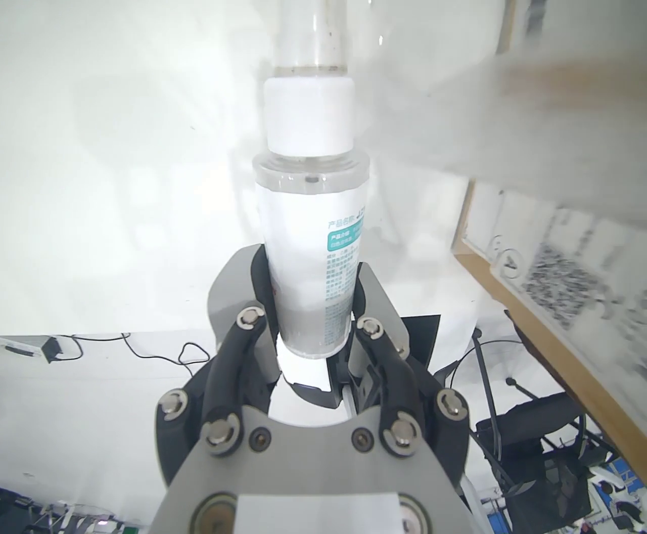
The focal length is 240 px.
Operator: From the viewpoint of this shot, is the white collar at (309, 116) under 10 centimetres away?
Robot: yes
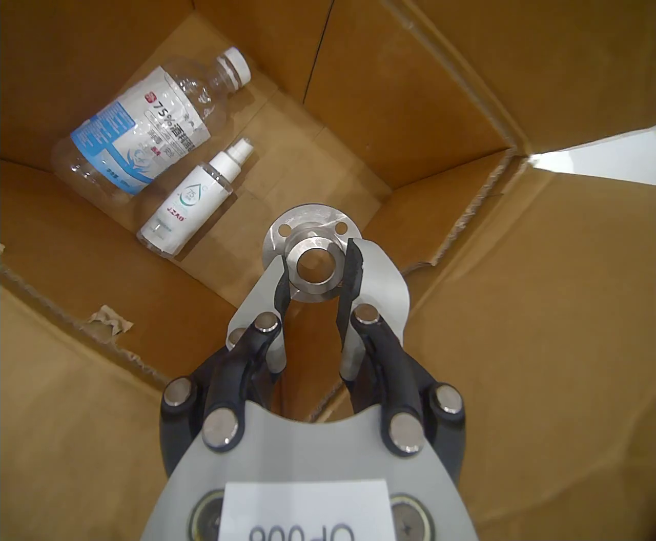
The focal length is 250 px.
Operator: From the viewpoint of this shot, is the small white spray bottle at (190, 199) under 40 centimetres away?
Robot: yes
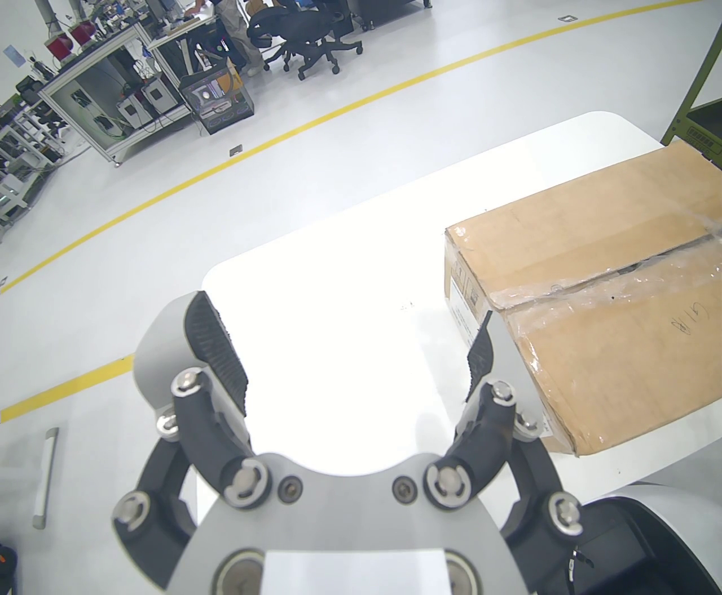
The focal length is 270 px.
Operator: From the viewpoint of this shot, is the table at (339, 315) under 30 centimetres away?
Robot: no
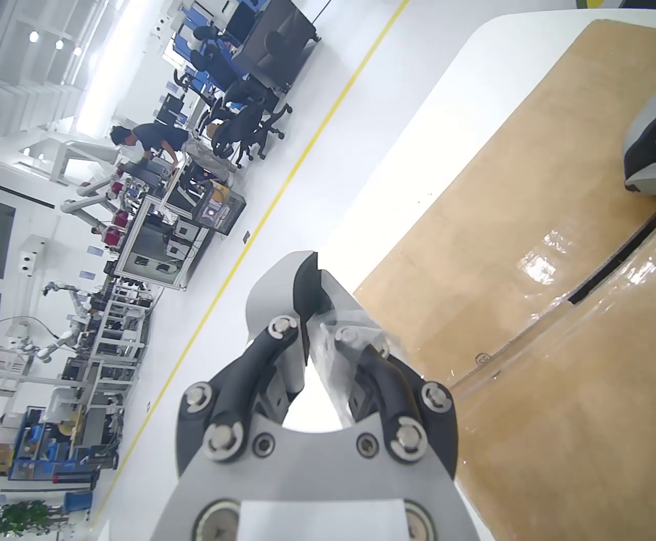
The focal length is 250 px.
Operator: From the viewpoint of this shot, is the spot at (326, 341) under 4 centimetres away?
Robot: no
